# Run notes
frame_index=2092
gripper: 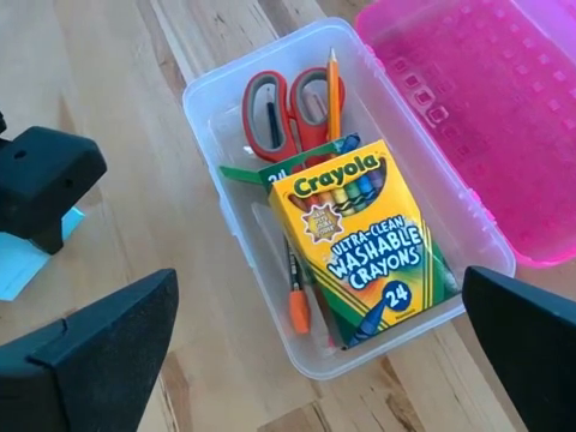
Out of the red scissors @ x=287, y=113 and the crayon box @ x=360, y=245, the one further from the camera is the red scissors.
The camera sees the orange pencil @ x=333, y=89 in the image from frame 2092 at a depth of eleven inches.
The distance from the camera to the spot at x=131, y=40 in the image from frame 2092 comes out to fourteen inches.
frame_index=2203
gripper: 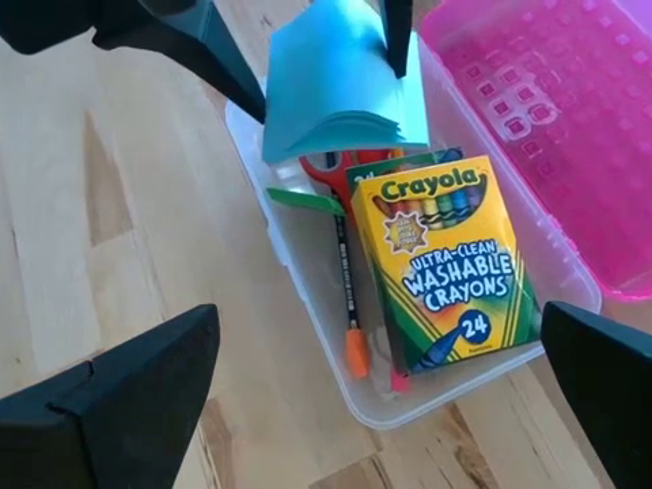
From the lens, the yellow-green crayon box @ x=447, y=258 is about eight inches away.
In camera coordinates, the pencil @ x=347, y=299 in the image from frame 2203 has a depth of ten inches.
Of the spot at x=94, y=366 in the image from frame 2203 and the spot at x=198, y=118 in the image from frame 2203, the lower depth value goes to the spot at x=94, y=366 in the image from frame 2203.
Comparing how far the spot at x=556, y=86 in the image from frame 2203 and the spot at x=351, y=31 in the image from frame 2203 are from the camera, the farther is the spot at x=556, y=86 in the image from frame 2203.
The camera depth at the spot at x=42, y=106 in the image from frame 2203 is fourteen inches.
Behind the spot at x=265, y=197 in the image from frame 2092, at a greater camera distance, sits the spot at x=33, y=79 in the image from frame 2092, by three inches.
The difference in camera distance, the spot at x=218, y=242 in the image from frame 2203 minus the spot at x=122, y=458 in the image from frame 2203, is nine inches.
